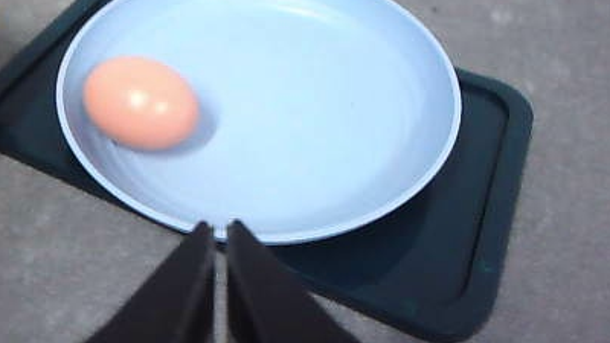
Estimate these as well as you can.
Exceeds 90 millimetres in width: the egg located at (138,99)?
no
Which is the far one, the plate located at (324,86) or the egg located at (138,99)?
the plate
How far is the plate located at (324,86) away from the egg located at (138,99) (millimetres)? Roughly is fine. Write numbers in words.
one hundred ten millimetres
